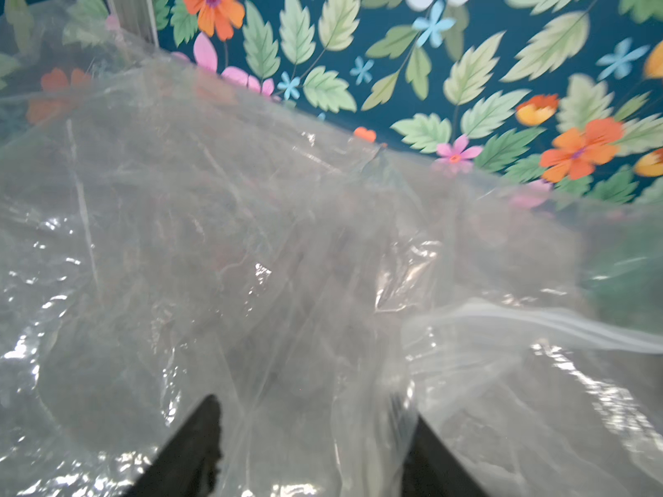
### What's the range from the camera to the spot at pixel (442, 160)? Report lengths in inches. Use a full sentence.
The estimated depth of the spot at pixel (442, 160) from the camera is 16.1 inches.

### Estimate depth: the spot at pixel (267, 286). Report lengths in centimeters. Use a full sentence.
In this image, the depth of the spot at pixel (267, 286) is roughly 23.4 centimeters.

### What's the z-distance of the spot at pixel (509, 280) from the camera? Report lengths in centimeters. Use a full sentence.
The estimated depth of the spot at pixel (509, 280) from the camera is 32.3 centimeters.

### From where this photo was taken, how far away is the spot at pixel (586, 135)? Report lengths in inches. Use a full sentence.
Seen from the camera, the spot at pixel (586, 135) lies at a depth of 13.7 inches.

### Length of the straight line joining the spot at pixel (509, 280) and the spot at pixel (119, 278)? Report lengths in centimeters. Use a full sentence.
A straight line from the spot at pixel (509, 280) to the spot at pixel (119, 278) would be 38.0 centimeters long.

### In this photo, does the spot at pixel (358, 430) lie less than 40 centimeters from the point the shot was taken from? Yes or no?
Yes

